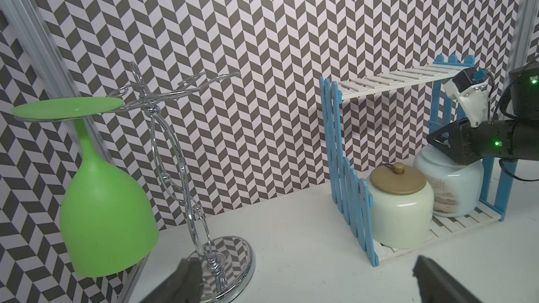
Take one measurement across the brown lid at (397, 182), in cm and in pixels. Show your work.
Physical span ≈ 6.0 cm
Edge pixels: (396, 194), (400, 162)
Apparent span = sqrt((400 - 396)^2 + (194 - 162)^2) = 32 px
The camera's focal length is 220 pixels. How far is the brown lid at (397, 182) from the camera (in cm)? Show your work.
Depth = focal length * physical span / apparent span = 220 * 6.0 / 32 = 41.2 cm
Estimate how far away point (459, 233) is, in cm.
43.0
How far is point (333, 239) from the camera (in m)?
0.465
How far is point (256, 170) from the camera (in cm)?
60.9
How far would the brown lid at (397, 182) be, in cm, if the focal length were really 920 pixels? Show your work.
Depth = focal length * physical span / apparent span = 920 * 6.0 / 32 = 172.5 cm
